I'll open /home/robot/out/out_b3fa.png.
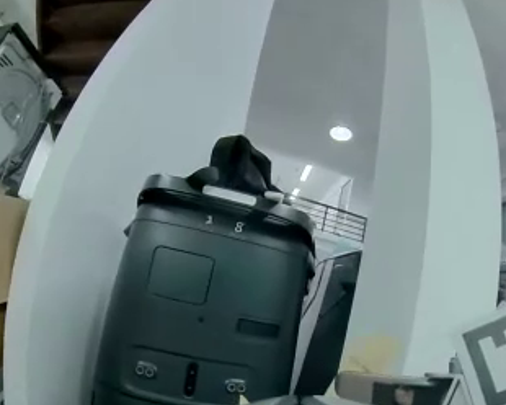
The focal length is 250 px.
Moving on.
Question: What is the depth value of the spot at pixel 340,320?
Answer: 77.2 cm

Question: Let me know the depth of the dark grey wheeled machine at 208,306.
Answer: 56.4 cm

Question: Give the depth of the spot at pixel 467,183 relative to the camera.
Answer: 37.4 cm

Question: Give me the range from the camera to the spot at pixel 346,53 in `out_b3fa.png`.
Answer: 393.8 cm

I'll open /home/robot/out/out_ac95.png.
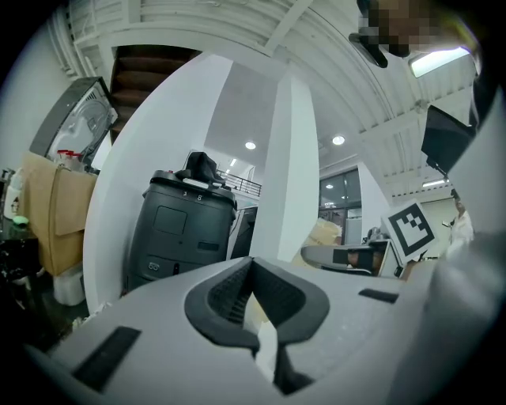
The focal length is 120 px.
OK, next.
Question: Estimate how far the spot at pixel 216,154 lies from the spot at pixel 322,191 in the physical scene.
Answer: 633.1 cm

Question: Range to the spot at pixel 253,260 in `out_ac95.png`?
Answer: 10.0 cm

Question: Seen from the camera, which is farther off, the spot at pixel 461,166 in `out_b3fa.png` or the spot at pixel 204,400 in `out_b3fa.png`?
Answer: the spot at pixel 204,400 in `out_b3fa.png`

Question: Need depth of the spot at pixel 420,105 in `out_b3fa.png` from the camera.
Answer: 47.4 cm

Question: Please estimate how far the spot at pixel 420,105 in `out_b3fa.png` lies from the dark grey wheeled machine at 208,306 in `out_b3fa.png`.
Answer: 67.3 cm

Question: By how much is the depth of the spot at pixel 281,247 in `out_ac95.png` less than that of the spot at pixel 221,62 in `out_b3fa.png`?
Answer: 116.5 cm

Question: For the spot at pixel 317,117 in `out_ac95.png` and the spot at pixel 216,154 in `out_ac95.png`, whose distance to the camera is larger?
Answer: the spot at pixel 216,154 in `out_ac95.png`

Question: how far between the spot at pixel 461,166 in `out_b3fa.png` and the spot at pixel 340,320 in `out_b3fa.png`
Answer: 64.9 cm

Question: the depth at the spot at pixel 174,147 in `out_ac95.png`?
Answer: 99.7 cm

